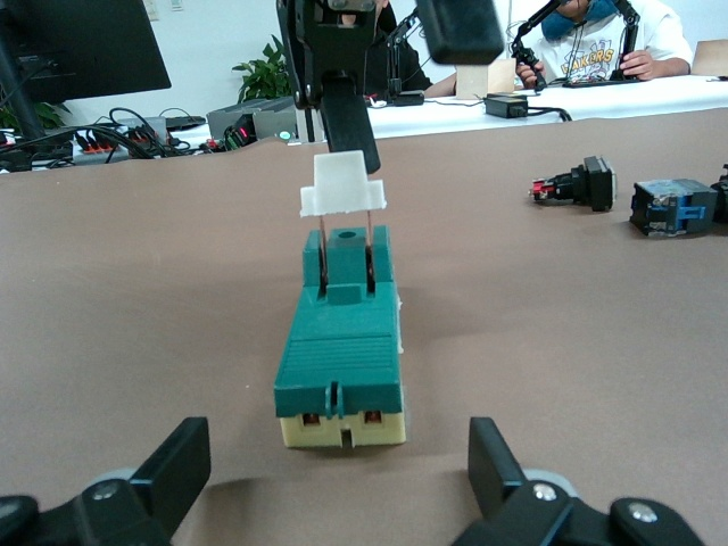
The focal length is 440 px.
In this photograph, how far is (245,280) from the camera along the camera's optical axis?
291 millimetres

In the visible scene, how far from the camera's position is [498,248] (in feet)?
0.996

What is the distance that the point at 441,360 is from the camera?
0.199 metres

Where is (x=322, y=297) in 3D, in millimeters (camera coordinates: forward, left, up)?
(198, 20, -9)

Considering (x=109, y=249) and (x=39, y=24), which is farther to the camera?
(x=39, y=24)

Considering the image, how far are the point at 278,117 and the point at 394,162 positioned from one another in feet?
1.094

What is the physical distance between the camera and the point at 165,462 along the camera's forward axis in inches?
4.75

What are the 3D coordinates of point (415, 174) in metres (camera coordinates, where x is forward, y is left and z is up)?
(0.500, -0.055, 0.117)

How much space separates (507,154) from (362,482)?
49.5 centimetres

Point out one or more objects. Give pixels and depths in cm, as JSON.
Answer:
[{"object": "load switch", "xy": [342, 342], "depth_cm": 16.5}]

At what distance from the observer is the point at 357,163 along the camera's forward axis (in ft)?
0.697

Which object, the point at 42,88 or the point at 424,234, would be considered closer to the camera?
the point at 424,234

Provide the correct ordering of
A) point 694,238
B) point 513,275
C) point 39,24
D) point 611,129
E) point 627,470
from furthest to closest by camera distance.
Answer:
point 39,24 → point 611,129 → point 694,238 → point 513,275 → point 627,470

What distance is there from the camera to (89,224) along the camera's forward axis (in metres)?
0.429

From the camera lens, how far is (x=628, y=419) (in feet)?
0.526

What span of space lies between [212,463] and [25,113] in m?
1.063

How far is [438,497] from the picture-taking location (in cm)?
13.8

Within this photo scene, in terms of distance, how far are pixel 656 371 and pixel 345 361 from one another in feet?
0.429
